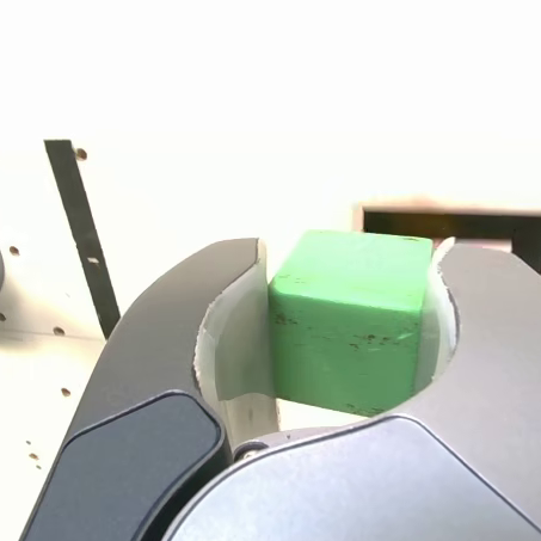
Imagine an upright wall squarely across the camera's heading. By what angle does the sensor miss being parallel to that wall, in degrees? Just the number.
59
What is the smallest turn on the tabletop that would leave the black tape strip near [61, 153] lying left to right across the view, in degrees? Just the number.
85
